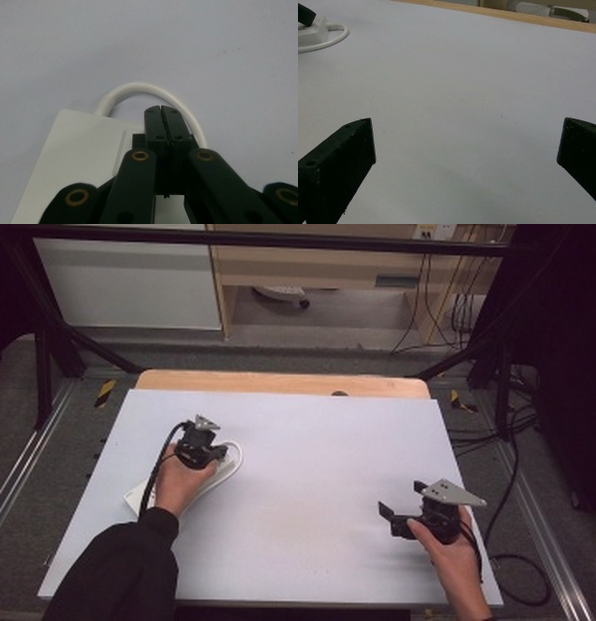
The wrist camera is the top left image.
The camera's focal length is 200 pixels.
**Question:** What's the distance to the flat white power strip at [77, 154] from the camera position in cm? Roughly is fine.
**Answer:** 11

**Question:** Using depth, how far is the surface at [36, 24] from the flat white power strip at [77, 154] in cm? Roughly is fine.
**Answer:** 14

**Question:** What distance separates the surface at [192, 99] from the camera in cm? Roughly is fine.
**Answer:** 15

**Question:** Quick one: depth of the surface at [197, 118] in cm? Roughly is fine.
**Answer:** 14

